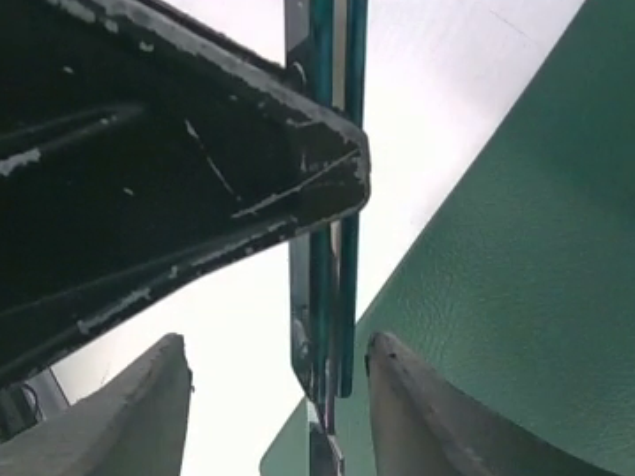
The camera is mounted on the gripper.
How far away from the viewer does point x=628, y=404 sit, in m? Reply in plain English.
The camera sees point x=628, y=404 at a depth of 0.188 m.
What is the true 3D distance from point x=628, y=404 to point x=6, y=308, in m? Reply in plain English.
A string stretched from point x=628, y=404 to point x=6, y=308 would measure 0.166 m.
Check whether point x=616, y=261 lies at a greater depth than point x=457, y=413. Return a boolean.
True
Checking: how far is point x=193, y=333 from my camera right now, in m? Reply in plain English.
The depth of point x=193, y=333 is 0.329 m.
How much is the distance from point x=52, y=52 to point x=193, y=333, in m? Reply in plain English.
The real-world distance between point x=52, y=52 and point x=193, y=333 is approximately 0.271 m.
